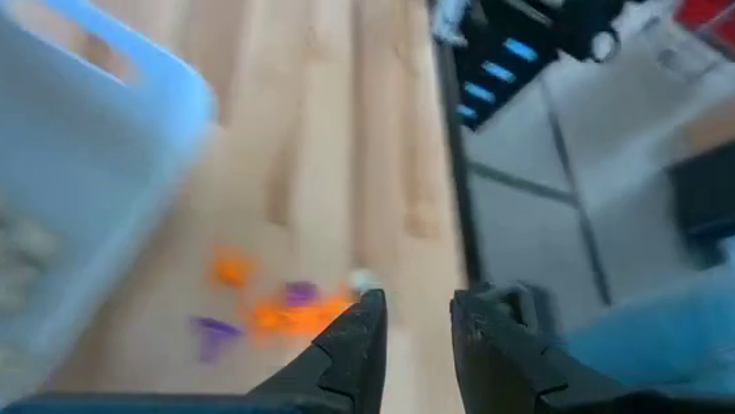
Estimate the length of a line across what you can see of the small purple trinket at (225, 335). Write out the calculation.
Physical size ≈ 2.1 cm
Edge pixels: (200, 340), (242, 332)
Apparent size = √((242 − 200)² + (340 − 332)²) = 43 px
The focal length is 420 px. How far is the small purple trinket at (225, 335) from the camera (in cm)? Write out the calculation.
Distance from the camera = focal length × physical size ÷ apparent size = 420 × 2.1 ÷ 43 = 20.5 cm
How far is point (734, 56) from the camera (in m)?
3.214
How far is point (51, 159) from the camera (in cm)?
21.2
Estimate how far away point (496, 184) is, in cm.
172.8
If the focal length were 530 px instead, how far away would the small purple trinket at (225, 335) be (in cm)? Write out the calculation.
Distance from the camera = focal length × physical size ÷ apparent size = 530 × 2.1 ÷ 43 = 25.9 cm
